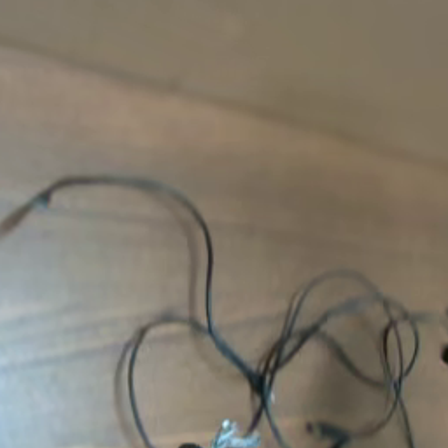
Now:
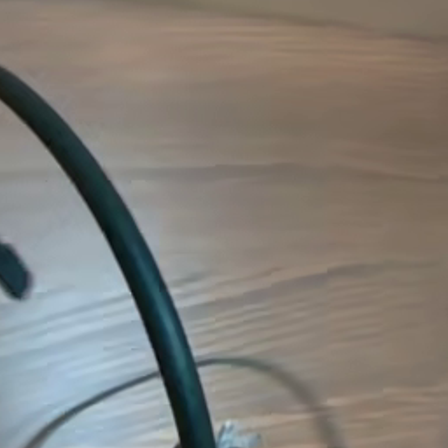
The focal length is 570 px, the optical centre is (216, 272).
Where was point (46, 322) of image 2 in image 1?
[56, 337]
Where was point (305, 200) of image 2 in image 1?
[261, 254]
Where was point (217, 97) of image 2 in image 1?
[195, 164]
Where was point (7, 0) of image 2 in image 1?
[31, 66]
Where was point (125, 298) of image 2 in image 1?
[121, 322]
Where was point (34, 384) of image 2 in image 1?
[44, 390]
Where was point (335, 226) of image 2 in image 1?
[284, 277]
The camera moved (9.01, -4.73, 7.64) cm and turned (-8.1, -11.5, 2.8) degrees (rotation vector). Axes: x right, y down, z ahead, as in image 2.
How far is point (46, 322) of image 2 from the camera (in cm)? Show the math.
Match in image 1: (56, 337)
Lens distortion: small
With the camera's turn undone = (56, 337) rotated by (8.1, 11.5, -2.8) degrees = (176, 260)
Parallax in x = 176 − 46 = 130 px
Pixels from centre = 176 − 216 = -40 px
Depth = (focal length × move right − pixels from centre × move ahead) / parallax = (570 × 9.01 − (-40) × 7.64) / 130 = (5135.7 − (-305.6)) / 130 = 5441.3 / 130 = 41.9 cm
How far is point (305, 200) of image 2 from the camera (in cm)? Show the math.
Match in image 1: (261, 254)
Lens distortion: small
With the camera's turn undone = (261, 254) rotated by (8.1, 11.5, -2.8) degrees = (378, 165)
Parallax in x = 378 − 305 = 73 px
Pixels from centre = 378 − 216 = 162 px
Depth = (focal length × move right − pixels from centre × move ahead) / parallax = (570 × 9.01 − 162 × 7.64) / 73 = (5135.7 − 1237.68) / 73 = 3898.02 / 73 = 53.4 cm
